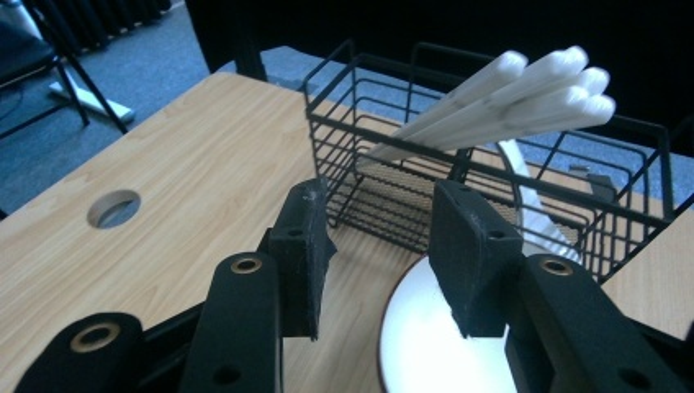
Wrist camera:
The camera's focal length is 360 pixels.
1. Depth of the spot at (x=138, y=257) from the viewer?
12.2in
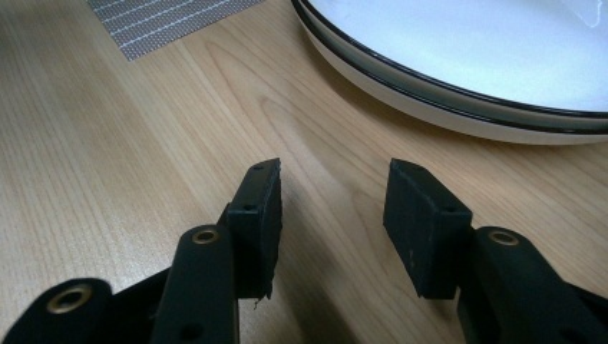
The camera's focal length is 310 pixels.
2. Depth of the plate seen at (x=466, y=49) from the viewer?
5.6in
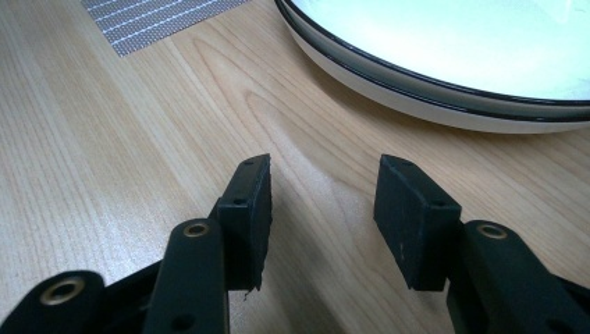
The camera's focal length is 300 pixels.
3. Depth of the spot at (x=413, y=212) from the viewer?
2.8in
